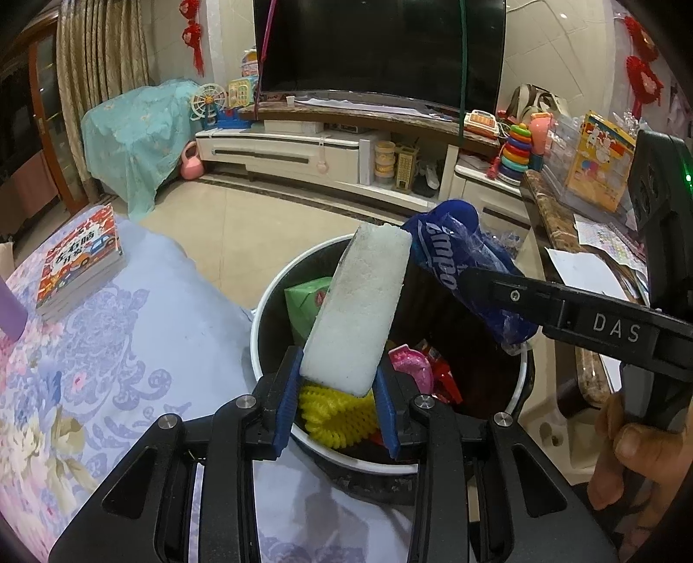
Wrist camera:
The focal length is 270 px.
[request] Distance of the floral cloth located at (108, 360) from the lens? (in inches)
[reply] Roughly 7.0 in
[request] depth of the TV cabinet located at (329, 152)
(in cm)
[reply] Roughly 109.6 cm
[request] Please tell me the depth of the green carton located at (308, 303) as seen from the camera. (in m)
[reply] Roughly 0.214 m
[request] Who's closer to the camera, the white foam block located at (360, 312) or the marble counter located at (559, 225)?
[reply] The white foam block
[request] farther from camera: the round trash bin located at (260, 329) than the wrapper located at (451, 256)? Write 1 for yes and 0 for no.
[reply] 1
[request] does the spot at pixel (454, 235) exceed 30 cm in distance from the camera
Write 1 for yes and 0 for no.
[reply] 0
